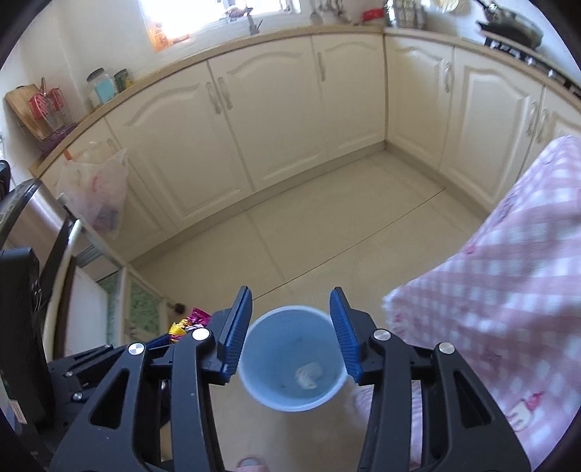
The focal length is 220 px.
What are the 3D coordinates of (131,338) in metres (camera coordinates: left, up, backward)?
(0.445, -0.287, -0.469)

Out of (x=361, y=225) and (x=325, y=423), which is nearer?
(x=325, y=423)

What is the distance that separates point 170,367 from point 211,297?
0.859 metres

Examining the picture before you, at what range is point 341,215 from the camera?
3.234 ft

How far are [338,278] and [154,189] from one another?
83.6cm

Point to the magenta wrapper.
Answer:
(189,321)

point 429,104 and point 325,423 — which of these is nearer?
point 325,423

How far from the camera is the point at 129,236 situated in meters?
0.888

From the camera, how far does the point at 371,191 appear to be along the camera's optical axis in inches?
41.17

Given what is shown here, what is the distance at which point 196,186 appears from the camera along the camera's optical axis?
0.911 metres

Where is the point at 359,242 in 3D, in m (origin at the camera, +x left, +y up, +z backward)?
(-0.284, -0.025, -0.880)

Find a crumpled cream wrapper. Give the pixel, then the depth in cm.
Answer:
(309, 374), 53.1 cm

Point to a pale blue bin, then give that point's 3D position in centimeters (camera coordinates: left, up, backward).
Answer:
(292,357), at (-0.8, -33.9, -56.3)

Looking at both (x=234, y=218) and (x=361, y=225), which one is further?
(x=234, y=218)

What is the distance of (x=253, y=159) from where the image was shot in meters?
0.949

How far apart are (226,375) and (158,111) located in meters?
0.866

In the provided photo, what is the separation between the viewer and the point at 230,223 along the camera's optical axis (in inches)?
42.83

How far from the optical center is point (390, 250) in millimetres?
826

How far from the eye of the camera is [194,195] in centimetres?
93.5

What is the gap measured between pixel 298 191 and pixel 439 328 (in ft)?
3.293
